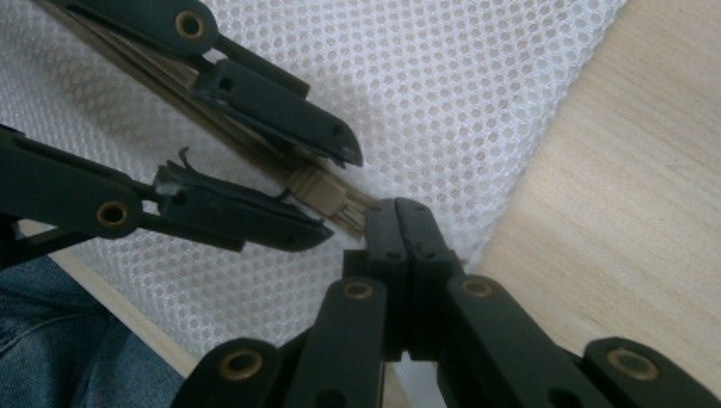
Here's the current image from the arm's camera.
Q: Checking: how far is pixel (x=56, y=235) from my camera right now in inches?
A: 3.0 in
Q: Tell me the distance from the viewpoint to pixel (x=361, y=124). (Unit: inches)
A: 4.6 in
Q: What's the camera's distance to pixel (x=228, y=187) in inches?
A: 3.6 in
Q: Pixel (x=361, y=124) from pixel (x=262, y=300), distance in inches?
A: 2.5 in
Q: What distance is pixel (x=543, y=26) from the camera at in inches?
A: 4.3 in
